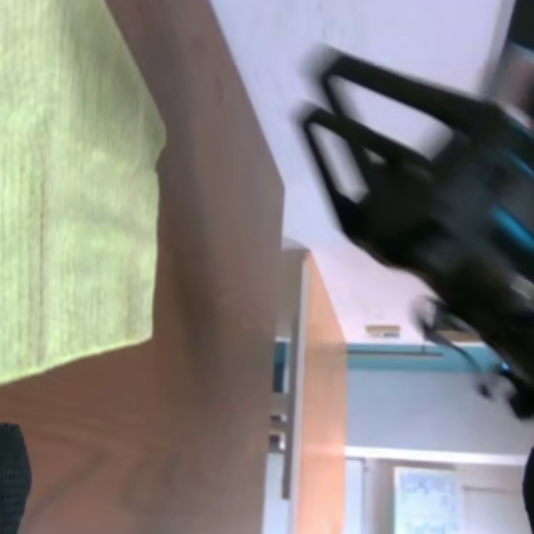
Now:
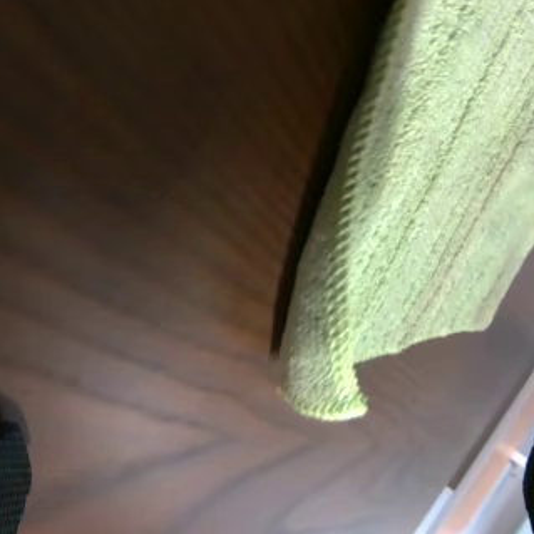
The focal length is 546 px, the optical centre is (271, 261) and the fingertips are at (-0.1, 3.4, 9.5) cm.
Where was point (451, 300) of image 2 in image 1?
[78, 324]
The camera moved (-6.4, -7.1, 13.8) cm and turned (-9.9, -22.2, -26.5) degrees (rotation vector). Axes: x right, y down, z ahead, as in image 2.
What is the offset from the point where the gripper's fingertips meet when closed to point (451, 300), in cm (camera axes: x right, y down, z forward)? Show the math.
Same point in image 1: (78, 324)
Lens distortion: small
Corrected for the turn = (78, 324) rotated by (9.9, 22.2, 26.5) degrees = (304, 190)
Parallax in x = 304 - 451 = -147 px
Pixels from centre = 304 - 271 = 33 px
Depth = (focal length × move right - pixels from centre × move ahead) / parallax = (546 × (-6.4) - 33 × 13.8) / (-147) = (-3494.4 - 455.4) / (-147) = -3949.8 / (-147) = 26.9 cm
Right of the camera = (x - centre x) × depth / focal length = (451 - 271) × 26.9 / 546 = 8.9 cm
Down from the camera = (y - centre y) × depth / focal length = (300 - 261) × 26.9 / 546 = 1.9 cm
Offset = (right, down, depth) - fingertips = (8.9, 1.9, 26.9) - (-0.1, 3.4, 9.5) = (9.0, -1.5, 17.4) cm
Between the fingers? no
